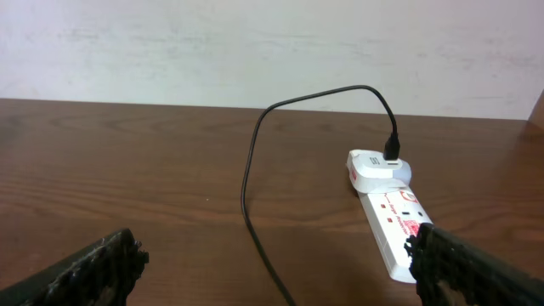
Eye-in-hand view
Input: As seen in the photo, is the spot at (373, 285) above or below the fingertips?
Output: below
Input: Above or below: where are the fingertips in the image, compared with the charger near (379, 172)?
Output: below
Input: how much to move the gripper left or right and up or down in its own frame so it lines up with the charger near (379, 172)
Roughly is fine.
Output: right by 13 centimeters, then down by 9 centimeters
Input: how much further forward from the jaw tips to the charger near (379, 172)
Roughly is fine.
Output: 21 centimeters
